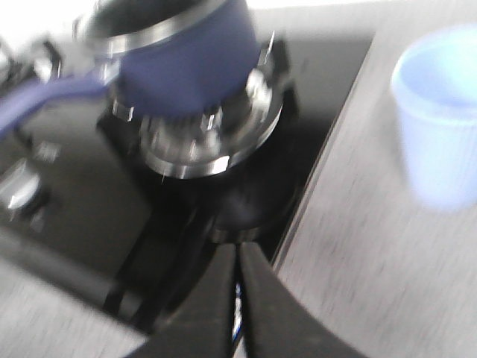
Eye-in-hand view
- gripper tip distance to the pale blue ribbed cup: 23.3 centimetres
